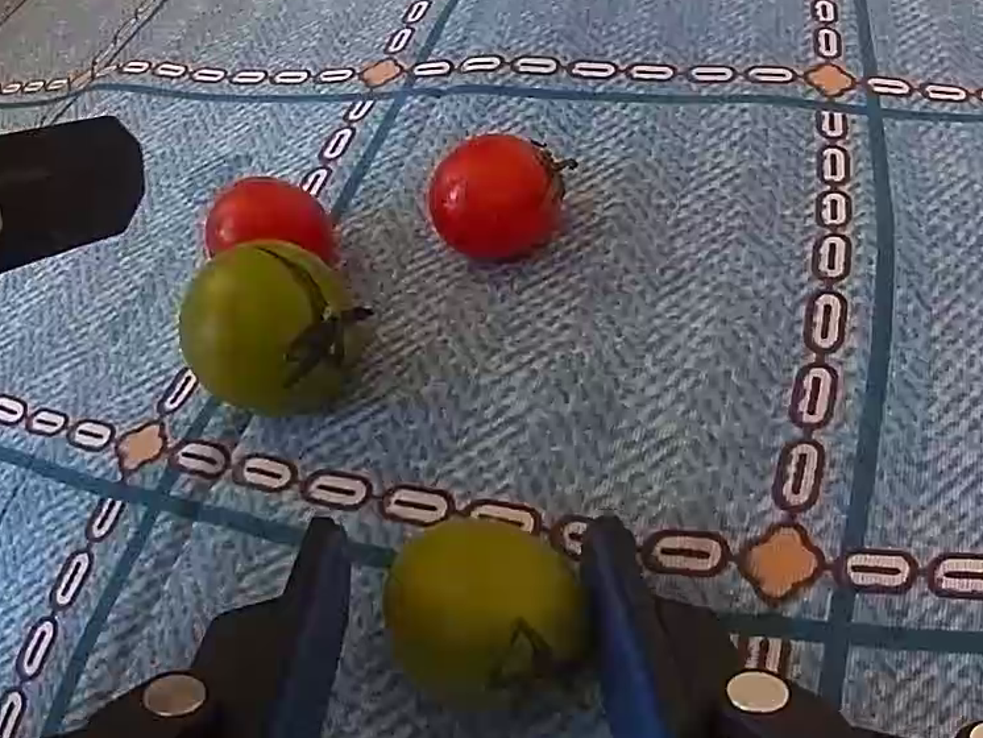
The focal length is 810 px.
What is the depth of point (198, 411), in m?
0.16
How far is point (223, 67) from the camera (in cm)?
25.0
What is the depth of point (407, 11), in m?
0.25
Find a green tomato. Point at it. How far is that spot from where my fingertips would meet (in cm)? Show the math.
Where the fingertips would meet: at (464, 565), depth ≈ 12.9 cm
Green tomato: at (272, 330), depth ≈ 13.9 cm
Forward = object depth − fingertip depth = 13.9 − 12.9 = 1.0 cm
Right of the fingertips ≈ -3.3 cm
Down from the fingertips ≈ -3.8 cm
Total distance = √(forward² + right² + down²) = √(1.0² + (-3.3)² + (-3.8)²) = 5.1 cm
